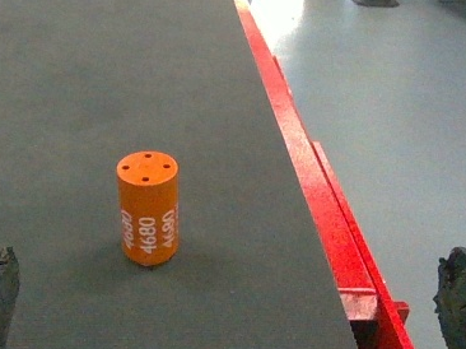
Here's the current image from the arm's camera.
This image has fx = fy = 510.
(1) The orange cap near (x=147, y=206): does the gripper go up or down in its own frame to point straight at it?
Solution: Down.
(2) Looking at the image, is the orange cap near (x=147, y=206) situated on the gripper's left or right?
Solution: Left.
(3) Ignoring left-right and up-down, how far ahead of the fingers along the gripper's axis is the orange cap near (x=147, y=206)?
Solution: 0.216 m.
